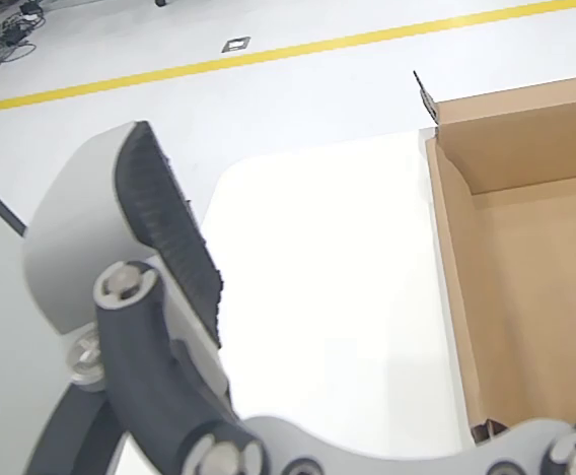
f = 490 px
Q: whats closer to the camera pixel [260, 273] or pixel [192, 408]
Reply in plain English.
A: That would be pixel [192, 408].
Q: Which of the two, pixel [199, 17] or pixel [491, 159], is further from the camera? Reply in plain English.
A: Pixel [199, 17] is more distant.
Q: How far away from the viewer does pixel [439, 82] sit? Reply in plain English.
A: It's roughly 168.7 centimeters from the lens.
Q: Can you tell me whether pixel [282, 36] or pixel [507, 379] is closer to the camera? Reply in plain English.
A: That's pixel [507, 379].
